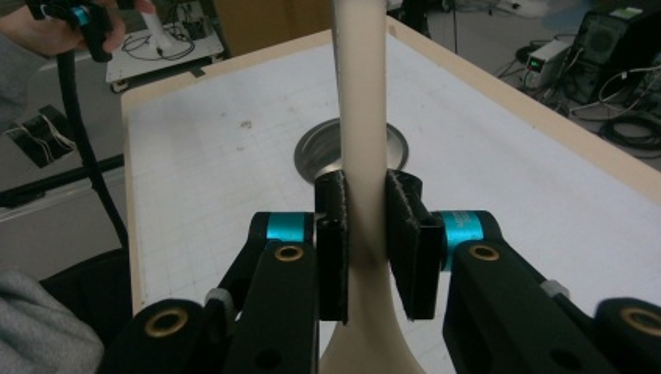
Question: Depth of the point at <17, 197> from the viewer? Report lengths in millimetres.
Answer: That's 1339mm.

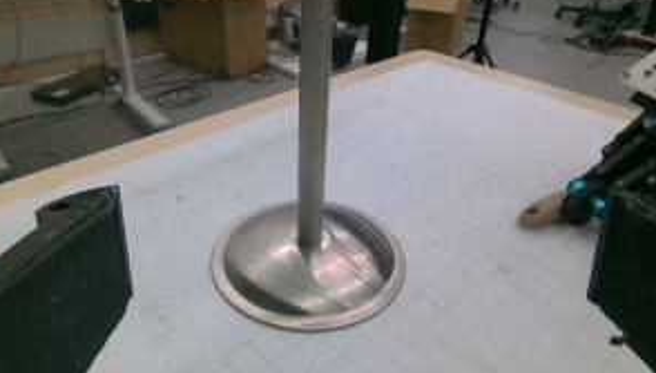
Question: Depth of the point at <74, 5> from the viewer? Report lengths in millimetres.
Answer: That's 2041mm.

